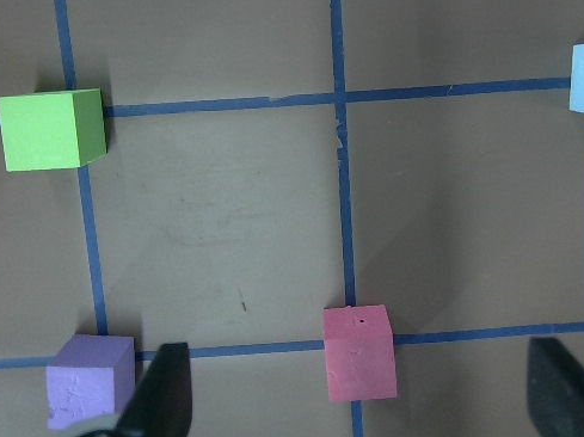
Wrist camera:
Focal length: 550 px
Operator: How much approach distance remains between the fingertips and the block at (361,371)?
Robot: 30.2 cm
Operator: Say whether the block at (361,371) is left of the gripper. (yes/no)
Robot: no
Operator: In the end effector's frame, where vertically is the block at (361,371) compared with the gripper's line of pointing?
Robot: down by 16.6 cm
